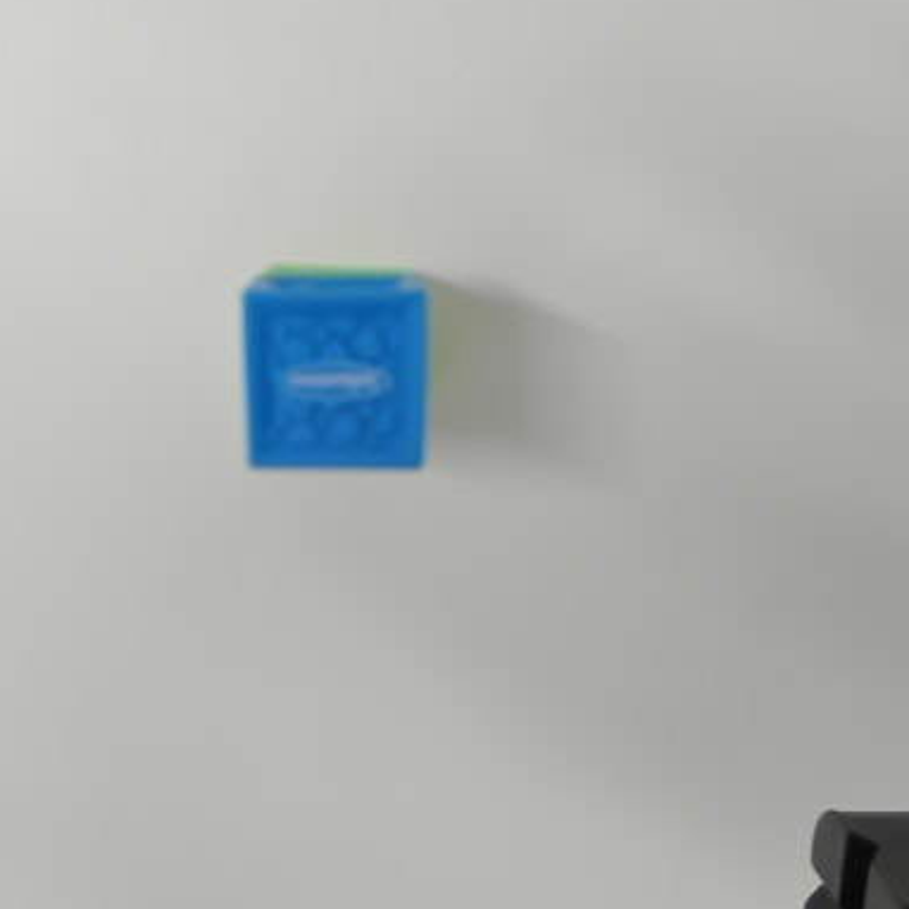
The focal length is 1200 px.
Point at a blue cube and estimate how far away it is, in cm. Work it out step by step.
Position in the image: (334, 339)
Edges: (248, 368), (424, 368)
Apparent size = 424 - 248 = 176 px
Physical size: about 5.2 cm
Distance from the camera = focal length * physical size / apparent size = 1200 * 5.2 / 176 = 35.5 cm
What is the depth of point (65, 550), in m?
0.477
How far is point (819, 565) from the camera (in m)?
0.480
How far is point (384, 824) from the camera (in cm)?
51.2
